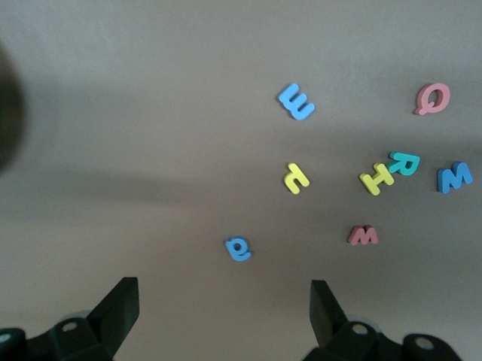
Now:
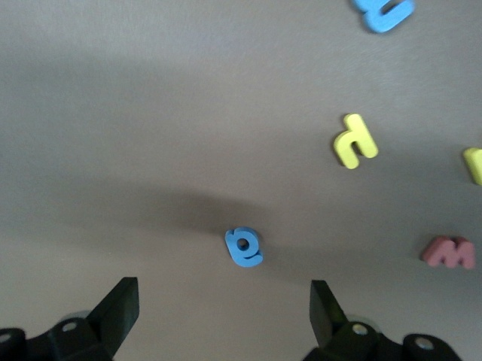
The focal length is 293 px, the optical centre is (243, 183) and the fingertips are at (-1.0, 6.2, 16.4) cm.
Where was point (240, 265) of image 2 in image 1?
[236, 260]
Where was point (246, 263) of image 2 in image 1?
[240, 258]
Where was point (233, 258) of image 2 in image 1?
[232, 256]
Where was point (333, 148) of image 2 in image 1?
[283, 183]
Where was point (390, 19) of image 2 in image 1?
[303, 113]
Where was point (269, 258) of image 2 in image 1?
[255, 253]
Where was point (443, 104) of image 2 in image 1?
[342, 152]
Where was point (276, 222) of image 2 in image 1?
[256, 231]
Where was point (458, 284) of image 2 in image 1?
[372, 254]
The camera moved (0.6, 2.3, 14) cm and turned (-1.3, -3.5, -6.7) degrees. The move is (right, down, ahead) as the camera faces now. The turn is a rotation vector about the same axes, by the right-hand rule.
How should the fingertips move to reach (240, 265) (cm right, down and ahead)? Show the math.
Match in image 1: (236, 260)
Lens distortion: small, but there's too little parallax to triangulate reliably
Depth ~ 23.2 cm
Right of the camera = (x - centre x) * depth / focal length = (240 - 243) * 23.2 / 293 = -0.2 cm
Down from the camera = (y - centre y) * depth / focal length = (265 - 183) * 23.2 / 293 = 6.5 cm
From the fingertips = (right, down, depth) - fingertips = (-0.2, 6.5, 23.2) - (-1.0, 6.2, 16.4) = (0.8, 0.3, 6.8) cm
Between the fingers? no
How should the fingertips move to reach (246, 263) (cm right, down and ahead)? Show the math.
Match in image 1: (240, 258)
Lens distortion: small
With the camera's turn undone = (240, 258) rotated by (1.3, 3.5, 6.7) degrees = (250, 251)
Shift in y = 251 - 263 = -12 px
Pixels from centre = 251 - 183 = 68 px
Depth = (focal length * move down - pixels from centre * move ahead) / shift = (293 * 2.3 - 68 * 14) / (-12) = (673.9 - 952) / (-12) = -278.1 / (-12) = 23.2 cm
Right of the camera = (x - centre x) * depth / focal length = (246 - 243) * 23.2 / 293 = 0.2 cm
Down from the camera = (y - centre y) * depth / focal length = (263 - 183) * 23.2 / 293 = 6.3 cm
From the fingertips = (right, down, depth) - fingertips = (0.2, 6.3, 23.2) - (-1.0, 6.2, 16.4) = (1.2, 0.1, 6.8) cm
Between the fingers? no
